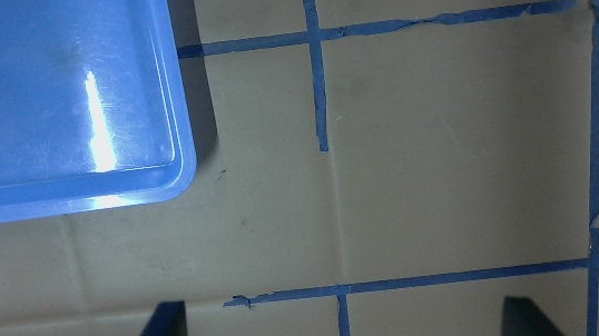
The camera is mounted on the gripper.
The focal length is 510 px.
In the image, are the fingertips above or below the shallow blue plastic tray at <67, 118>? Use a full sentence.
The fingertips appear below the shallow blue plastic tray at <67, 118> in the image.
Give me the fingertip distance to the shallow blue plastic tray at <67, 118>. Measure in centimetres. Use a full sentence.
The shallow blue plastic tray at <67, 118> sits 37.0 centimetres from the gripper's fingertips.
